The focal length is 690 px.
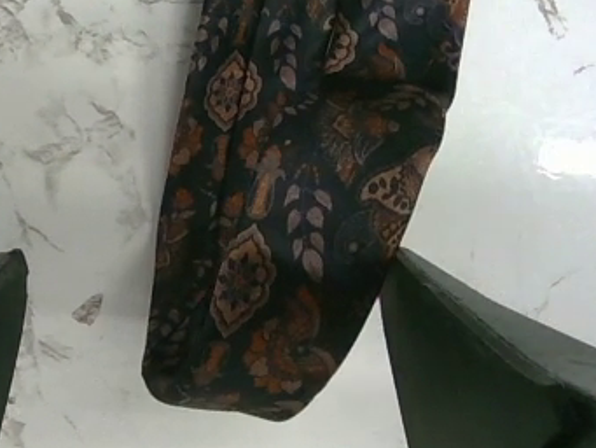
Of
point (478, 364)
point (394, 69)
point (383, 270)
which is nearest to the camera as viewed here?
point (478, 364)

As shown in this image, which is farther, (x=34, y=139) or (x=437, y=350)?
(x=34, y=139)

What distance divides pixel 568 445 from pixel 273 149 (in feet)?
0.344

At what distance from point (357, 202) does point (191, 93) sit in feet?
0.173

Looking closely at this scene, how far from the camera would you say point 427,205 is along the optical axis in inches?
8.55

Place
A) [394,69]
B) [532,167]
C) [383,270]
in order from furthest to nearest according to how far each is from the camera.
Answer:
[532,167], [394,69], [383,270]

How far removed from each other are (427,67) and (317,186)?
46 millimetres

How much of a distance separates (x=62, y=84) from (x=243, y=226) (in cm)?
6.2

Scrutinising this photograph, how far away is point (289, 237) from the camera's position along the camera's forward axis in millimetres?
160

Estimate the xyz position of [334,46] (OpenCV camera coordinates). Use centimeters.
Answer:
(0.9, -4.6, 17.8)

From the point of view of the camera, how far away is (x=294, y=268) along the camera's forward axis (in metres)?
0.161

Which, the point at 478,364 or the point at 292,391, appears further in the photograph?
the point at 292,391

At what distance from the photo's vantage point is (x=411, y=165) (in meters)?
0.157

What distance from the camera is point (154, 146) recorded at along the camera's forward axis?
0.607 ft

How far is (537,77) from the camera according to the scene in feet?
0.694

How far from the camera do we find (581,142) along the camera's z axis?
22.5cm

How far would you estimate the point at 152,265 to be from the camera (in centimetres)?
19.8

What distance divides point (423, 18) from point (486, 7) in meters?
0.032

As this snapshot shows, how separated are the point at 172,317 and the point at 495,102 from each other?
114 millimetres

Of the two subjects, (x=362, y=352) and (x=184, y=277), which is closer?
(x=184, y=277)

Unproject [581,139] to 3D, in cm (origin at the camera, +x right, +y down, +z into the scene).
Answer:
(8.7, -2.7, 22.4)

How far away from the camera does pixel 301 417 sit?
234 mm

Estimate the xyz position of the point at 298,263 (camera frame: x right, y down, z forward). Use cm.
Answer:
(0.0, 0.9, 16.0)
